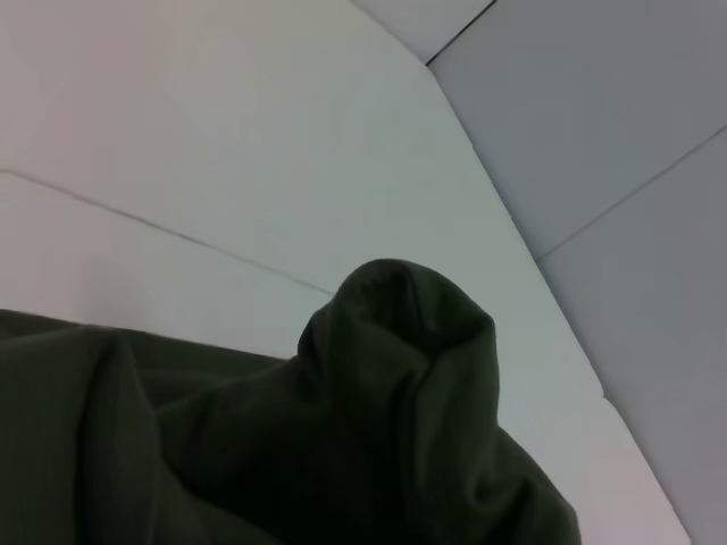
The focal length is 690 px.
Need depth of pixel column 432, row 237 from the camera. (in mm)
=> ~638 millimeters
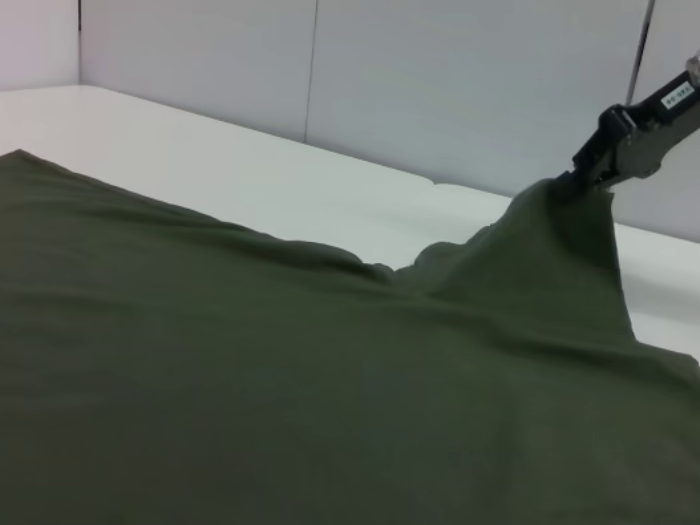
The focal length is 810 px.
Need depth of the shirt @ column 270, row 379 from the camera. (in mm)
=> ~473 millimeters
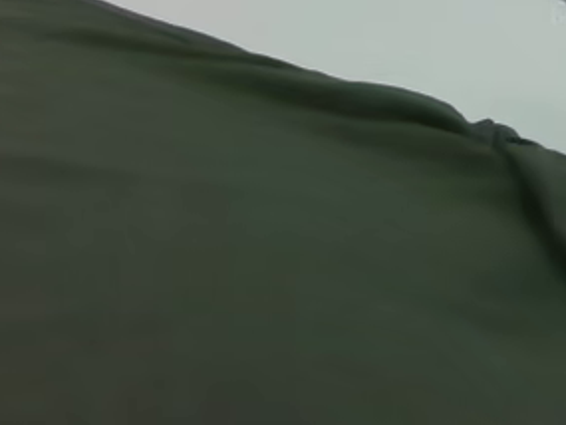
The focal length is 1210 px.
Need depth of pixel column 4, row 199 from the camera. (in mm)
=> ~522 millimeters
